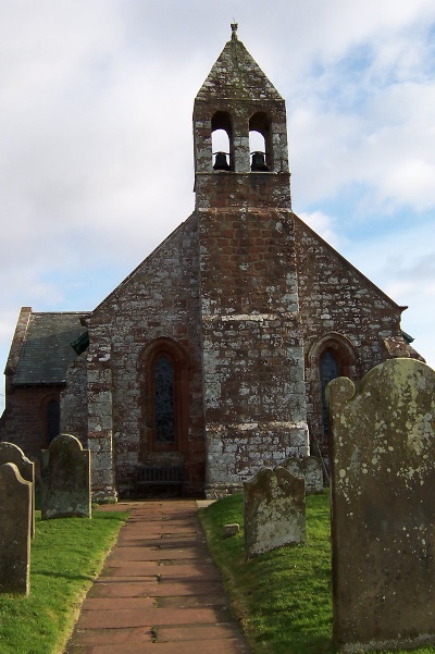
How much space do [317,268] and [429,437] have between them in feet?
50.4

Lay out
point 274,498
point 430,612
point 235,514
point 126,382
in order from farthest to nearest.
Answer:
1. point 126,382
2. point 235,514
3. point 274,498
4. point 430,612

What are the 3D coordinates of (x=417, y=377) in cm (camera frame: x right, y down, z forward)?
(177, 44, 630)

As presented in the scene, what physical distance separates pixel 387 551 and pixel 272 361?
13.3m

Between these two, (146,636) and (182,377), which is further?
(182,377)

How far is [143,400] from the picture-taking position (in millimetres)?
20188

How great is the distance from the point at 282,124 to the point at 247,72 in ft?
6.68

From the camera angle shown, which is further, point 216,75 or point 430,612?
point 216,75

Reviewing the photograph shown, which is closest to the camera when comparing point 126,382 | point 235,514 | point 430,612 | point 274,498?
point 430,612

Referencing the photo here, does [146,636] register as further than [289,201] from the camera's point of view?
No

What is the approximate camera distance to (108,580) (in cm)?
941

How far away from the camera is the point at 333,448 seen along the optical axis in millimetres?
6125

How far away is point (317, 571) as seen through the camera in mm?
8609

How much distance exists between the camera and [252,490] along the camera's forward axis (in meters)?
10.3

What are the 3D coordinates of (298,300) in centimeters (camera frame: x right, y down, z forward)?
(233, -75, 2039)

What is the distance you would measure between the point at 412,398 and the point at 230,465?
505 inches

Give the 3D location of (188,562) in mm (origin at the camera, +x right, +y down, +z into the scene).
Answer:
(-433, 3528, 10648)

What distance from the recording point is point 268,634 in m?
6.62

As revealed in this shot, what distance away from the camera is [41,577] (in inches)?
347

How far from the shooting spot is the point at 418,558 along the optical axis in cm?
608

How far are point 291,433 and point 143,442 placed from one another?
426 centimetres

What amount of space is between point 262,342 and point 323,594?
1204 cm

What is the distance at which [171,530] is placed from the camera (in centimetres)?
1373
